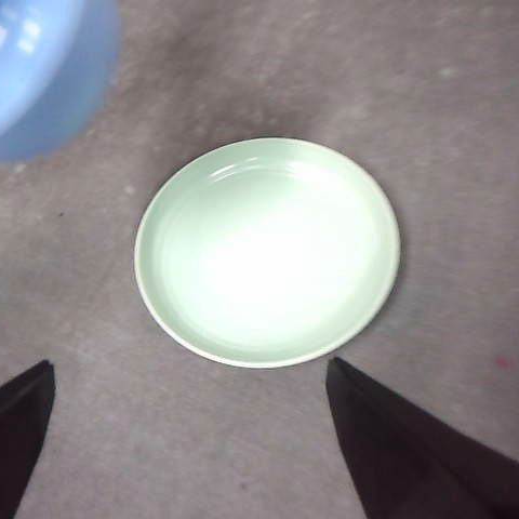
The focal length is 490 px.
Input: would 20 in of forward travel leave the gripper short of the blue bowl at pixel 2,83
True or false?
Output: false
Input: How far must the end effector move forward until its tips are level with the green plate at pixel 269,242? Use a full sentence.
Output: The forward distance from the fingertips along the approach axis to the green plate at pixel 269,242 is 27.4 cm.
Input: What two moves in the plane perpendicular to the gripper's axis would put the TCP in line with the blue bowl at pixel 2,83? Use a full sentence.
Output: To line the gripper up with the blue bowl at pixel 2,83 in its own frame, it should move 12.1 cm left and 6.3 cm up.
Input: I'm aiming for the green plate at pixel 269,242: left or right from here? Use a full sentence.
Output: In this image, the green plate at pixel 269,242 sits on the gripper's right.
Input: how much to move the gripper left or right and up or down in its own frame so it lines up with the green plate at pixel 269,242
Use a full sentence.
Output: Aligning the claw with the green plate at pixel 269,242 in the gripper's own frame takes 6.5 cm right and 6.1 cm down.
